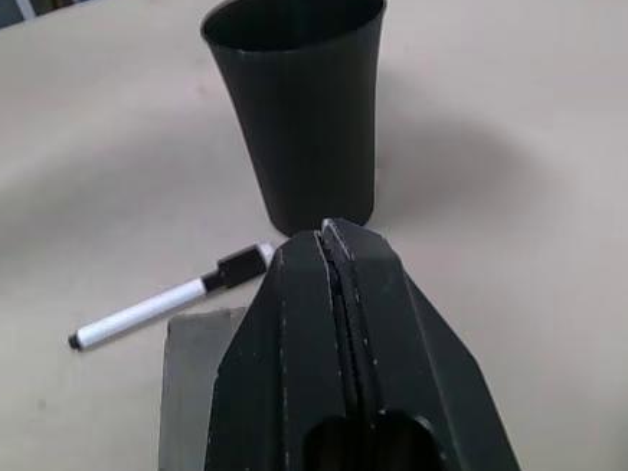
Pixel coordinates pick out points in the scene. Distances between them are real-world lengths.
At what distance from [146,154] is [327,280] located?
32.8 centimetres

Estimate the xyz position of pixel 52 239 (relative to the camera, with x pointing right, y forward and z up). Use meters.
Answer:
(-0.156, 0.325, -0.003)

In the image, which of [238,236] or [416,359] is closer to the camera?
[416,359]

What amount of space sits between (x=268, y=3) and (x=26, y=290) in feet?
0.654

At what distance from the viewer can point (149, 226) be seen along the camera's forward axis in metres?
0.321

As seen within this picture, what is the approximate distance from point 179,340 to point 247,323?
0.495ft

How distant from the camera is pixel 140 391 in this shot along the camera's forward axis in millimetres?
244

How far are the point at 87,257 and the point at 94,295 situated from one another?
1.27 inches

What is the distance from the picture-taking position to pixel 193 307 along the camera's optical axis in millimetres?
275

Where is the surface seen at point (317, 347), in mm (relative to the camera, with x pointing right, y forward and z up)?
(0, 64, -12)

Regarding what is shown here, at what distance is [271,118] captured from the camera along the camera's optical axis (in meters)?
0.248

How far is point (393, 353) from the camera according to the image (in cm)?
6.4

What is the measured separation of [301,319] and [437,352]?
0.052ft

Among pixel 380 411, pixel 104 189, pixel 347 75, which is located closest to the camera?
pixel 380 411

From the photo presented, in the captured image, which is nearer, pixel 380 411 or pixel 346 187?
pixel 380 411

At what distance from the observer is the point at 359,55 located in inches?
9.36

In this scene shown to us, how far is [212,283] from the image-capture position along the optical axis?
0.274 metres

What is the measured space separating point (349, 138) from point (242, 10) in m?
0.081

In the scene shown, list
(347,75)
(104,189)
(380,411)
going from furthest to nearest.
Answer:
(104,189) → (347,75) → (380,411)

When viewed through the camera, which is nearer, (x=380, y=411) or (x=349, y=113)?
(x=380, y=411)

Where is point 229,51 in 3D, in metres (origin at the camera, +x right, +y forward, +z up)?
(-0.035, 0.227, 0.075)

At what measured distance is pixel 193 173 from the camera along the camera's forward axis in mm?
352

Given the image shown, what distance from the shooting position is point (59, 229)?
13.02 inches
